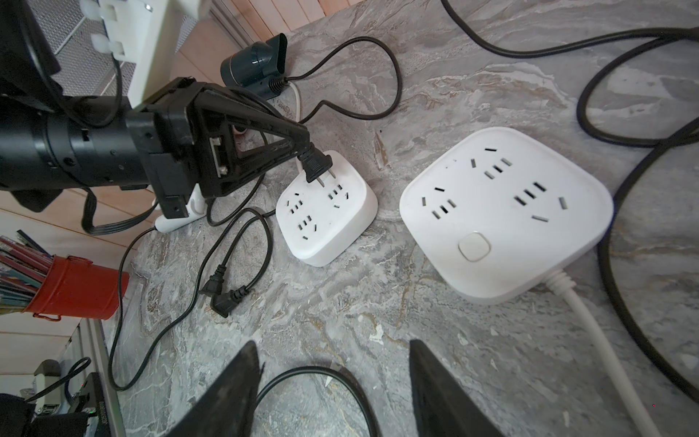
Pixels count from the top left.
Point 203,164 — depth? Use inches. Leave out the unit.

6.5

Point 339,37 — depth? Use inches. Leave out the unit.

16.7

The black plug @ 316,166 — depth? Use inches. Leave out the unit.

8.4

Point 118,294 — depth? Use inches. Leave out the unit.

17.8

Point 609,170 — depth? Use inches. Leave out the unit.

6.2

Point 484,353 — depth? Use inches. Leave out the unit.

6.1

